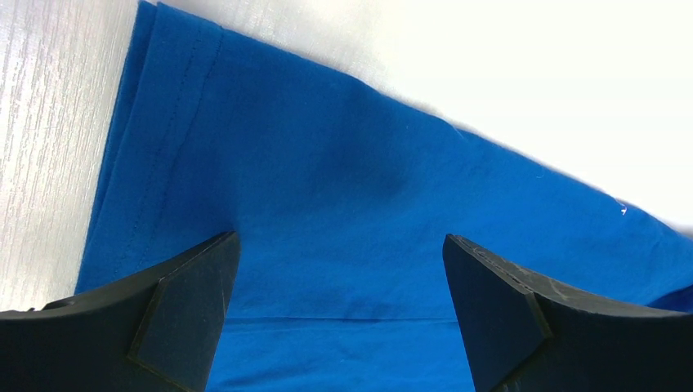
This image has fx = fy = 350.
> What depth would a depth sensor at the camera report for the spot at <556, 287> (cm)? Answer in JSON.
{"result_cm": 9}
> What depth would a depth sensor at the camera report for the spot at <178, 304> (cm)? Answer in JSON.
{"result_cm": 10}
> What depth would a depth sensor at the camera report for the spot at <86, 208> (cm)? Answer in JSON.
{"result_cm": 13}
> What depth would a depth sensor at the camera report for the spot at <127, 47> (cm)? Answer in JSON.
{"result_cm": 11}
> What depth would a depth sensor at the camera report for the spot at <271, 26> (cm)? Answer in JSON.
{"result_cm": 13}
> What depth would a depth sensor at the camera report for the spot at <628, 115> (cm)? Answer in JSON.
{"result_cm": 23}
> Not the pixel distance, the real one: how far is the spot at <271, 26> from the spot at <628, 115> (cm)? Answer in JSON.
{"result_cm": 24}
